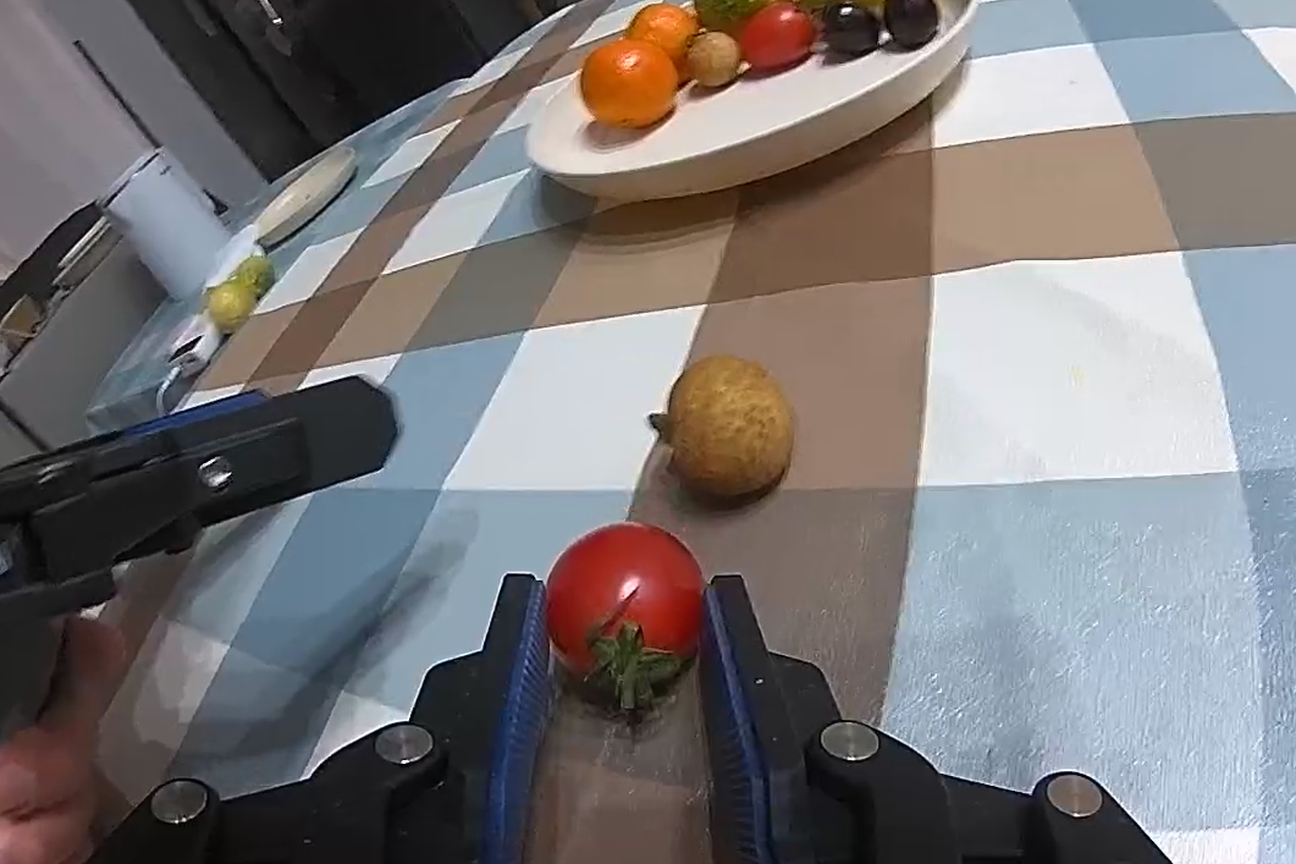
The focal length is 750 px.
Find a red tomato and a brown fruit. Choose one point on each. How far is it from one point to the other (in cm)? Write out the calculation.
Red tomato: at (622, 590), depth ≈ 11.8 cm
Brown fruit: at (731, 425), depth ≈ 13.9 cm
Difference in the image plane ≈ 3.3 cm
Depth difference = 13.9 - 11.8 = 2.1 cm
Distance = sqrt(difference in the image plane^2 + depth difference^2) = sqrt(3.3^2 + 2.1^2) = 3.9 cm
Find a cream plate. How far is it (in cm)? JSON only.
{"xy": [799, 122], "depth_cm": 19.6}
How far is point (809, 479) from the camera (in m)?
0.149
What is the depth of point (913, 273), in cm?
17.4
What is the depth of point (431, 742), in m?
0.077
